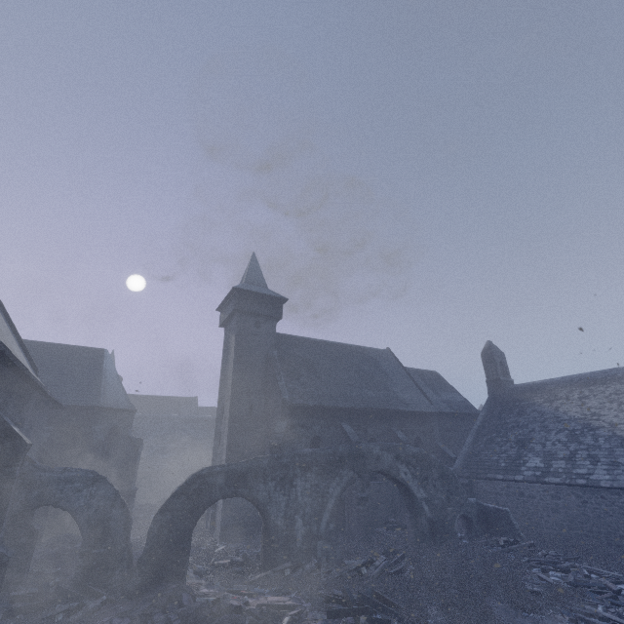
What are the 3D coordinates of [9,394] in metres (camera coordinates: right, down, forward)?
(-10.07, 2.74, 10.38)

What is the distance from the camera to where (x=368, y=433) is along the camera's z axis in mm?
21016

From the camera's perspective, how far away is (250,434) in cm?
1953

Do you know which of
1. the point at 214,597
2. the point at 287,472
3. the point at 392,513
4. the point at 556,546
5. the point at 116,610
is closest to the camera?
the point at 116,610

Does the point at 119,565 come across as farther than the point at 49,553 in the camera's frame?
No

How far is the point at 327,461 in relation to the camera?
14.5 m

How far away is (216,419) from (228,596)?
11889 millimetres

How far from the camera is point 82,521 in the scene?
11.1 metres

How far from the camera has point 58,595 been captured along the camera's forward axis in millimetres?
10094

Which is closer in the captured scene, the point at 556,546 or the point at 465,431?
the point at 556,546

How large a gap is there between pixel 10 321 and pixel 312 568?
16.4 metres

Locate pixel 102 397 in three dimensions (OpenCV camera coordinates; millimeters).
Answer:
(-14527, 5926, 21672)

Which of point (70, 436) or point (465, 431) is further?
point (465, 431)

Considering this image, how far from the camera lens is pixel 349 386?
22797 mm

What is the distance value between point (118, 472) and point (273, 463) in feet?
48.7

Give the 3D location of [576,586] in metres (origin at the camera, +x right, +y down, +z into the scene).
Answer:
(9.15, 9.48, 10.78)

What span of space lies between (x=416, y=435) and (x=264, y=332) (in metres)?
13.5

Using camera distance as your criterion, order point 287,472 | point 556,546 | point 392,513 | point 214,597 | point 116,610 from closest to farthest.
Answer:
point 116,610
point 214,597
point 287,472
point 556,546
point 392,513

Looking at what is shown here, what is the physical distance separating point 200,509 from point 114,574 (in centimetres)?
335

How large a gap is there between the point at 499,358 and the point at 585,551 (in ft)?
46.9

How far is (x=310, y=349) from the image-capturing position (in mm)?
25078

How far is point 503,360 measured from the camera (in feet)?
88.1

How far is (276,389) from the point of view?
1977cm
